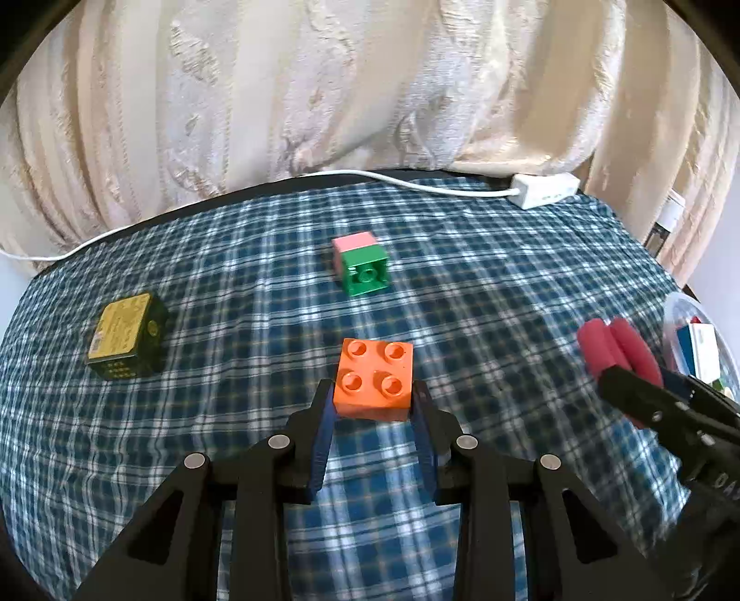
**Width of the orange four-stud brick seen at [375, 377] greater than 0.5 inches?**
yep

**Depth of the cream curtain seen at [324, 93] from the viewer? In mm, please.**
~274 millimetres

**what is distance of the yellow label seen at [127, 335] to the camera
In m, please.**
~0.155 metres

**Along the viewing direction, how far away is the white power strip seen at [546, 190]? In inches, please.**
~13.3 inches

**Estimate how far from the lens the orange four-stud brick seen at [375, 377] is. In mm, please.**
~115 millimetres

